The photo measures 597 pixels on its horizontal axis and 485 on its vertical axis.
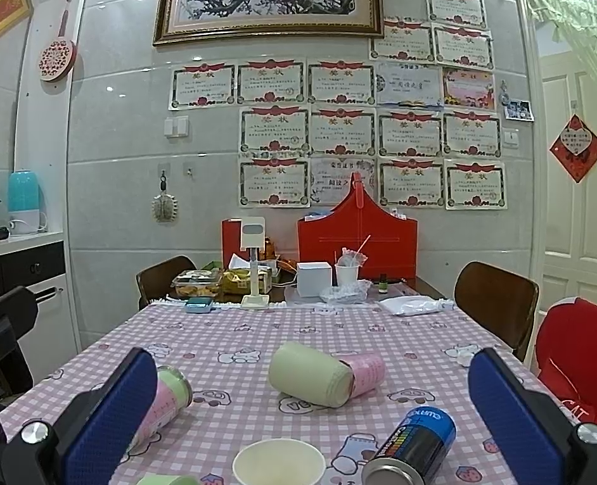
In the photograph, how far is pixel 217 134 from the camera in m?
1.515

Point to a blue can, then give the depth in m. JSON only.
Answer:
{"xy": [412, 458], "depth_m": 0.307}

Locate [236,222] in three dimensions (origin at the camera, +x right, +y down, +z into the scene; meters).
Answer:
(-0.223, -0.071, 1.390)

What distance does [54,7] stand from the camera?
4.734 feet

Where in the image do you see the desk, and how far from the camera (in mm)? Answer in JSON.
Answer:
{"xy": [250, 334], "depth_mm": 821}

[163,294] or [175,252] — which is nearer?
[163,294]

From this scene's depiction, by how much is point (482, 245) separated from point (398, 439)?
1.368 metres

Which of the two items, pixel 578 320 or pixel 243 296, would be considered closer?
pixel 578 320

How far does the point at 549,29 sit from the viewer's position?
1450mm

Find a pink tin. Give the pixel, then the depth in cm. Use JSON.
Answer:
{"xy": [168, 404], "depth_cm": 44.3}

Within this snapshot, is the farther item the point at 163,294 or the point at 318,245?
the point at 318,245

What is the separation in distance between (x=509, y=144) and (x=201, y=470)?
163.0cm

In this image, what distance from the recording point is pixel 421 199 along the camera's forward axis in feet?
4.938

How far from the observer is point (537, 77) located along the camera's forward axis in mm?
1415

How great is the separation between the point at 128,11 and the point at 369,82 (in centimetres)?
116.0

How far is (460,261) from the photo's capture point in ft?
5.001

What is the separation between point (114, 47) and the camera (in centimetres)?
148.8

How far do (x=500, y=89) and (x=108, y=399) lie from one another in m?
1.776

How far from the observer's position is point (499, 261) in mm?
1517

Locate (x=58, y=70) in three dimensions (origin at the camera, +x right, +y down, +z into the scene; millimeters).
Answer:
(-1111, -787, 1428)
